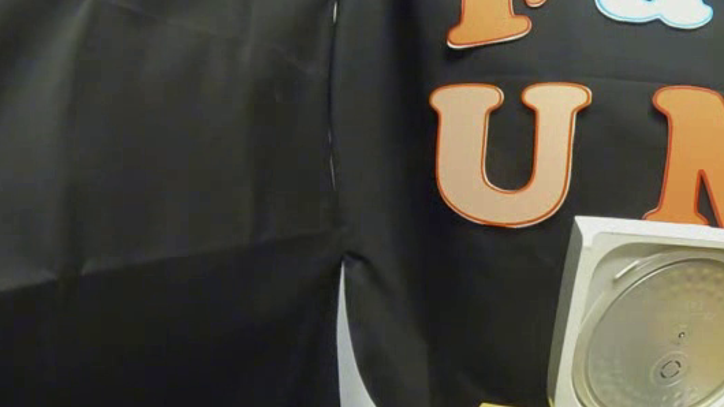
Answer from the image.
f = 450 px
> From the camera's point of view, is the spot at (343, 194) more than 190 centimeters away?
no
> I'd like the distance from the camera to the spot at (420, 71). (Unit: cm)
roughly 93.6 centimeters
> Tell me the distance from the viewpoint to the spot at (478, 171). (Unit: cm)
roughly 83.5 centimeters
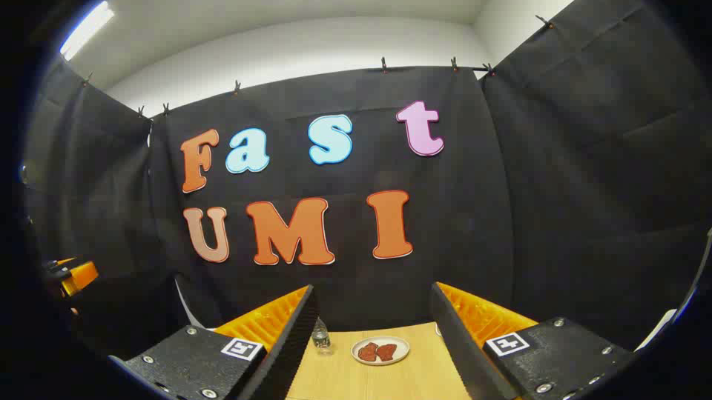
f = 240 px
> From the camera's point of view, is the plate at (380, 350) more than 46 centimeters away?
yes
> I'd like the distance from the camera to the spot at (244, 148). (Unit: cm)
roughly 99.1 centimeters
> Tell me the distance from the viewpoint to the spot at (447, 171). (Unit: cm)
roughly 94.3 centimeters
